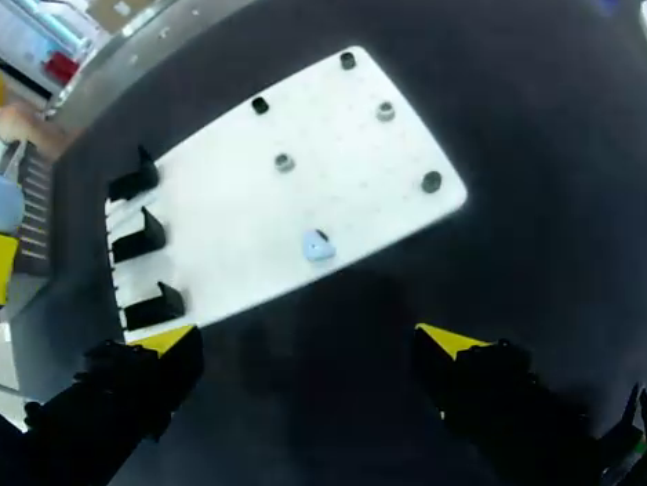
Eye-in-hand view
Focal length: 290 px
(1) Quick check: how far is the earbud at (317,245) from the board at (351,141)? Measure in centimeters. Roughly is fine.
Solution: Approx. 7 cm
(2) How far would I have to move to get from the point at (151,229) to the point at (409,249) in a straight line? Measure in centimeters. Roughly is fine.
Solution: Approx. 18 cm
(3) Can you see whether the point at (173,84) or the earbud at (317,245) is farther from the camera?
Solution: The point at (173,84)
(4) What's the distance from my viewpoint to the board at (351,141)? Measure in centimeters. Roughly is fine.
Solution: Approx. 19 cm
